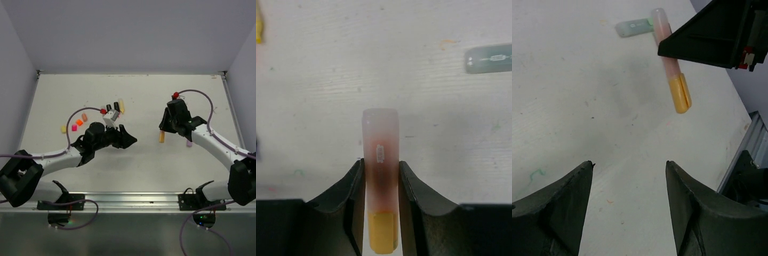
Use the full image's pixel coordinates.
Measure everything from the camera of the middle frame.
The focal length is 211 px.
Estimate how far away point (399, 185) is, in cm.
12.9
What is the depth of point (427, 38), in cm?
22.3
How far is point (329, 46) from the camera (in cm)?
25.5
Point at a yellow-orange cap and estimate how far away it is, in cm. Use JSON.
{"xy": [382, 232], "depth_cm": 15.3}
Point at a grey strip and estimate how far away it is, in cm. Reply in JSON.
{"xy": [508, 56], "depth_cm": 19.4}
